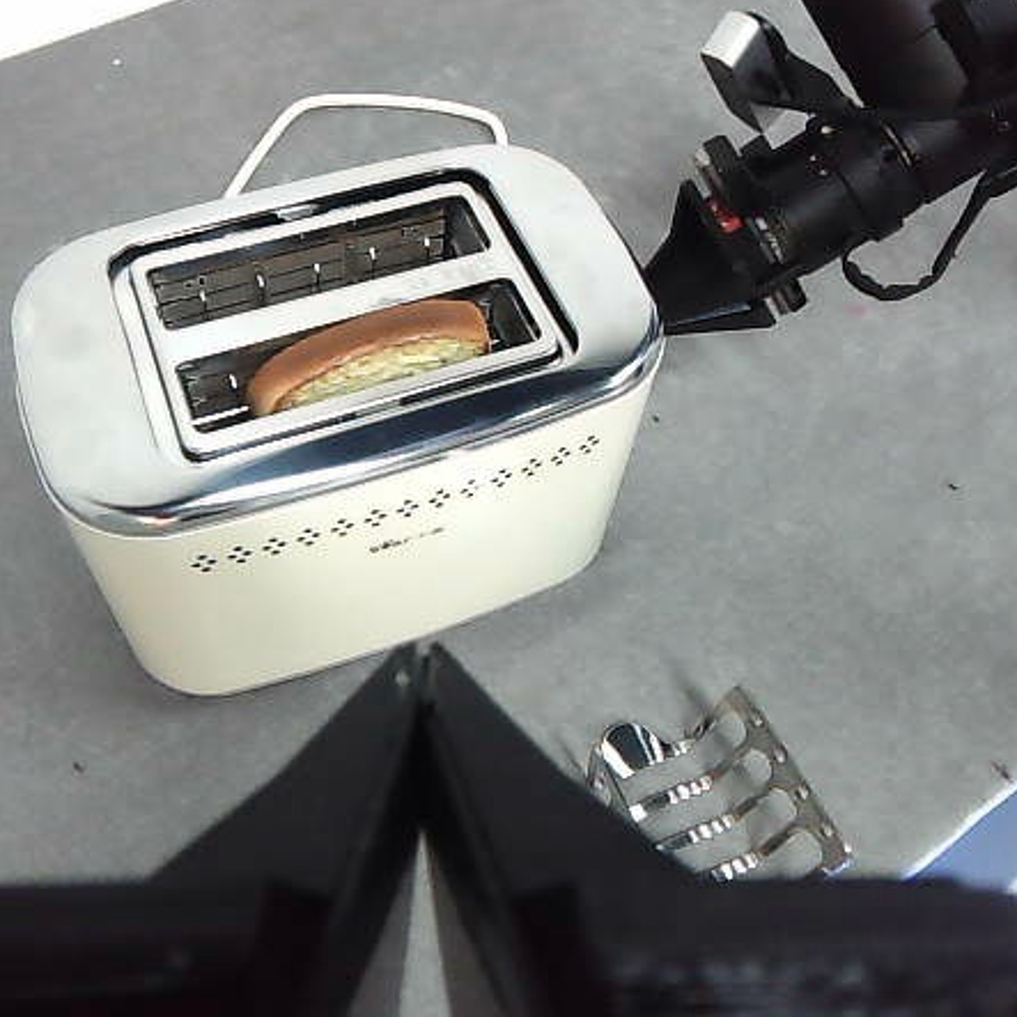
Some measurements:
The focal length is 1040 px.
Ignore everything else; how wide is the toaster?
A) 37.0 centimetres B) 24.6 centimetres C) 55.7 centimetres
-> B) 24.6 centimetres
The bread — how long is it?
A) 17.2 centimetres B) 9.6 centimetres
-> B) 9.6 centimetres
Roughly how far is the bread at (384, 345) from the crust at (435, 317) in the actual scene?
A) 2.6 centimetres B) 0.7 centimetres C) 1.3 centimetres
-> A) 2.6 centimetres
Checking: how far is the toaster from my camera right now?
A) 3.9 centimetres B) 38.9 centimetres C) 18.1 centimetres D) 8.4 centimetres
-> B) 38.9 centimetres
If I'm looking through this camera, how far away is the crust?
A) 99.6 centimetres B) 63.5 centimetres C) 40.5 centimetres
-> C) 40.5 centimetres
